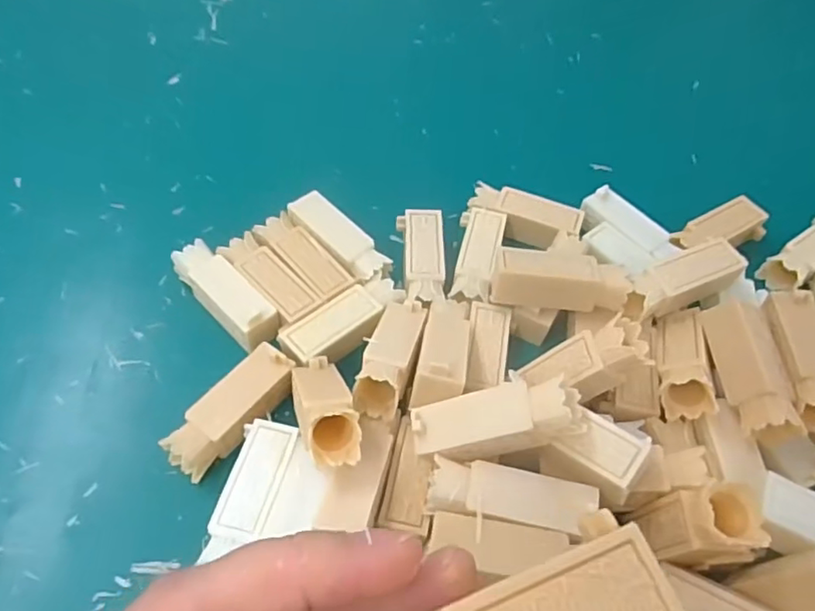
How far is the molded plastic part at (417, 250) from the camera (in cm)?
31.9
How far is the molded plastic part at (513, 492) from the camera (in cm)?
22.8
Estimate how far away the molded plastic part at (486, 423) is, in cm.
22.7
